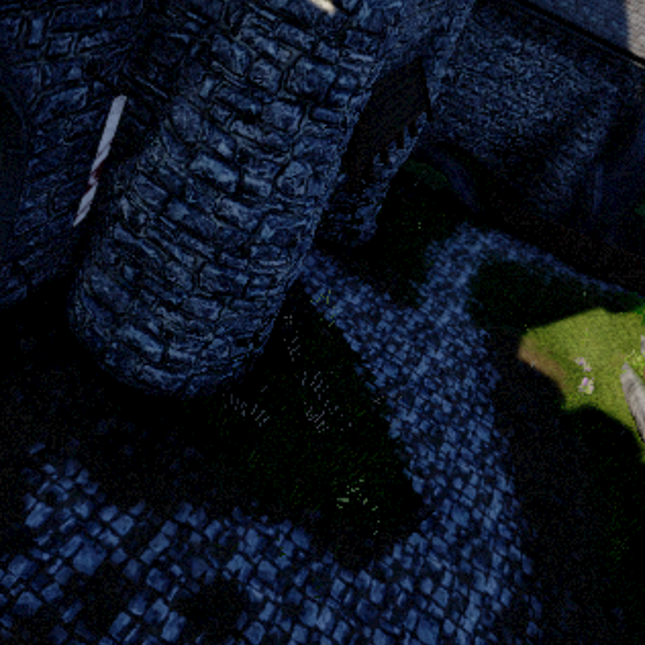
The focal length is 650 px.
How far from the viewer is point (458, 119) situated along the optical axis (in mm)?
26613

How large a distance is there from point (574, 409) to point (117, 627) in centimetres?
1410

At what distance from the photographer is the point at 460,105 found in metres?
26.1

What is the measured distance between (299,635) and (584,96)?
23.4m

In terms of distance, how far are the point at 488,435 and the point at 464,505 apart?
2484mm

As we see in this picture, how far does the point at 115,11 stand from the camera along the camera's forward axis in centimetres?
982

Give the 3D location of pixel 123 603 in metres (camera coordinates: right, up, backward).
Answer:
(-3.08, -4.19, -11.03)

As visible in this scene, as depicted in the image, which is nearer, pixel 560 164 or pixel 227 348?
pixel 227 348

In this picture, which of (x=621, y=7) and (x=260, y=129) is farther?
(x=621, y=7)

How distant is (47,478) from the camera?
38.6 feet

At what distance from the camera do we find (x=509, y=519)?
15.9 meters

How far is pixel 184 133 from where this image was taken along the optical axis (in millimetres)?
11026

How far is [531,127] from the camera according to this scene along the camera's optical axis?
27.2 metres

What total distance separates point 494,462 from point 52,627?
10.4m

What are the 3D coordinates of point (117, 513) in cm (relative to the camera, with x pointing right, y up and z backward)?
(-350, -312, -1188)

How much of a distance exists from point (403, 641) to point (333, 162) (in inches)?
338

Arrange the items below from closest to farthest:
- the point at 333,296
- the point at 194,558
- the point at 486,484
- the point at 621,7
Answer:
the point at 194,558
the point at 486,484
the point at 333,296
the point at 621,7

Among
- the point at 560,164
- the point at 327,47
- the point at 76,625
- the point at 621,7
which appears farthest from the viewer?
the point at 560,164

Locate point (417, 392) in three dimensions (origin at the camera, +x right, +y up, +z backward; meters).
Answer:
(2.43, -1.65, -17.37)

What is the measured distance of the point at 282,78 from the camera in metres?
10.1

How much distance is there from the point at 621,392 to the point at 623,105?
13236 mm

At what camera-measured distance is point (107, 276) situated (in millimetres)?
13170

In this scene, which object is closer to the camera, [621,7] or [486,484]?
[486,484]
